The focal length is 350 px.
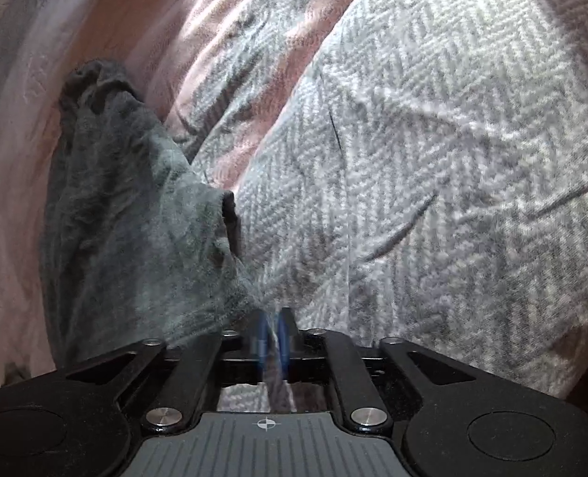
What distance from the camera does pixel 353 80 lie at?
6.24 inches

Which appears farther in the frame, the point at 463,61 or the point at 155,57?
the point at 155,57

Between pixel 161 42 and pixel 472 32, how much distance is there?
0.976 feet

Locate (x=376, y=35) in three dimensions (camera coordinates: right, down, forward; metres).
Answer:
(0.045, -0.106, 0.156)

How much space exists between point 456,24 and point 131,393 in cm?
18.1

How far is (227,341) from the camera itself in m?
0.093

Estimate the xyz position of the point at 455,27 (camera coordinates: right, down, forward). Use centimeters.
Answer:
(7.6, -9.4, 12.4)

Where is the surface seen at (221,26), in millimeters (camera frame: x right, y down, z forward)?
(-59, -180, 249)

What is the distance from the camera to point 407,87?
13.5 cm

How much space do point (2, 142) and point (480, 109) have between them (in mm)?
997

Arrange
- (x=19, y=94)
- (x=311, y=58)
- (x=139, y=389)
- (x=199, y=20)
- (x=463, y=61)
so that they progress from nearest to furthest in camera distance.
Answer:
(x=139, y=389)
(x=463, y=61)
(x=311, y=58)
(x=199, y=20)
(x=19, y=94)

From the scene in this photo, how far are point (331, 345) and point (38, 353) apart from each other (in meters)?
0.524

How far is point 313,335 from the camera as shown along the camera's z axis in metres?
0.095

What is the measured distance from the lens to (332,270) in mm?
142

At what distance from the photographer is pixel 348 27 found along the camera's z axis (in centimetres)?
17.2

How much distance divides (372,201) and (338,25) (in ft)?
0.407

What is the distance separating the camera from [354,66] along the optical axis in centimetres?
16.1

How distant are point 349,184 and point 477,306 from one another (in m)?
0.074

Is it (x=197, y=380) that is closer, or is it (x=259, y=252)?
(x=197, y=380)

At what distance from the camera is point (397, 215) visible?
126 mm

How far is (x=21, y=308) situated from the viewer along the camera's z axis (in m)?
0.453

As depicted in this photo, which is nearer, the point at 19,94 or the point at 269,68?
the point at 269,68

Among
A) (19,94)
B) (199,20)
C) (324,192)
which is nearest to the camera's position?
(324,192)
